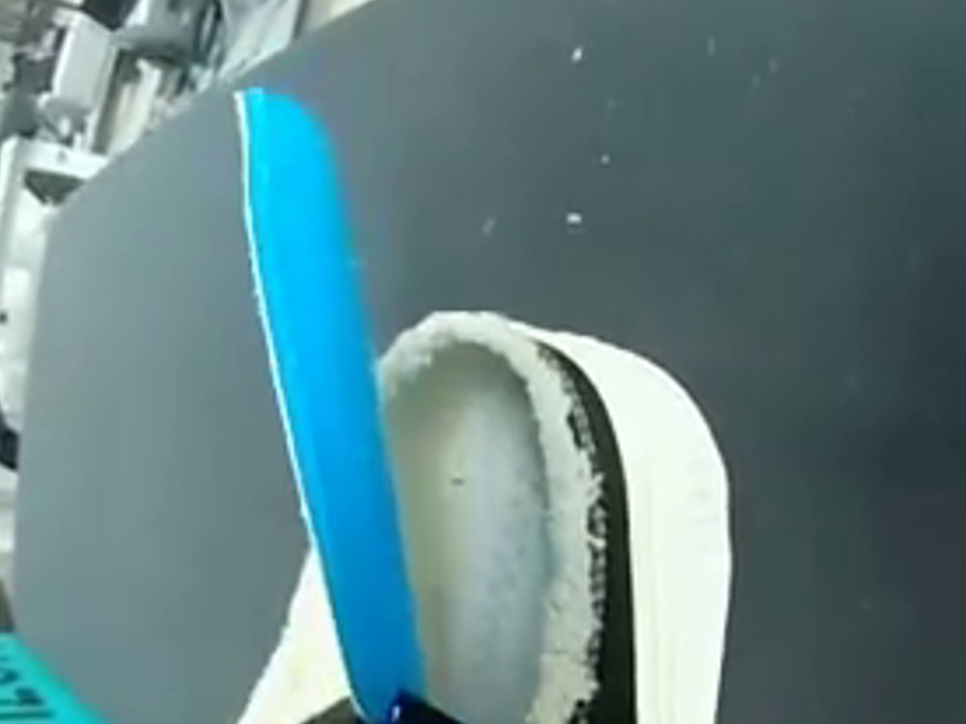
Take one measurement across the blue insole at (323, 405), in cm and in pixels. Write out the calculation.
Physical size ~ 1.5 cm
Endpoints: (280, 413), (380, 395)
Apparent size = sqrt((380 - 280)**2 + (413 - 395)**2) = 102 px
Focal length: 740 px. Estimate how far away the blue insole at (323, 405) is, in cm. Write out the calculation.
Depth = focal length * physical size / apparent size = 740 * 1.5 / 102 = 10.9 cm
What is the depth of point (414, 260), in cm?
23.4
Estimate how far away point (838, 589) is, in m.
0.13
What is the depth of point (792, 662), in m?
0.14
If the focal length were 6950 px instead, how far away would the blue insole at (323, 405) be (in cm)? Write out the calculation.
Depth = focal length * physical size / apparent size = 6950 * 1.5 / 102 = 102.2 cm
